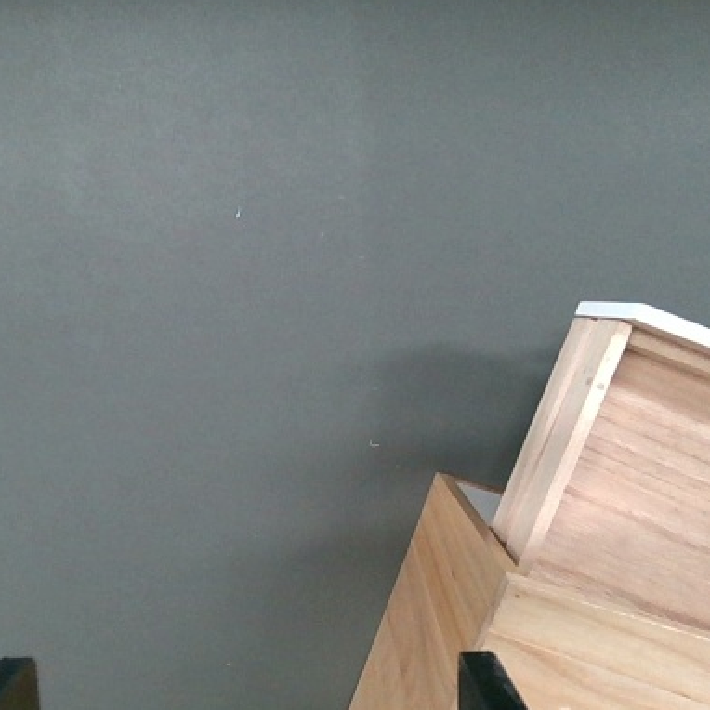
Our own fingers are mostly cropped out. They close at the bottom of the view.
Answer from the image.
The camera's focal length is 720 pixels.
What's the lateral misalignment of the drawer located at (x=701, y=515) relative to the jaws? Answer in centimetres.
Compared with the fingertips, the drawer located at (x=701, y=515) sits off to the side by 26.2 centimetres to the right.
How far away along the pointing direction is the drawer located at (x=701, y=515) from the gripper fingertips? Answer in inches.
Moving straight along its axis, the tool tip reaches the level of the drawer located at (x=701, y=515) after 11.1 inches.
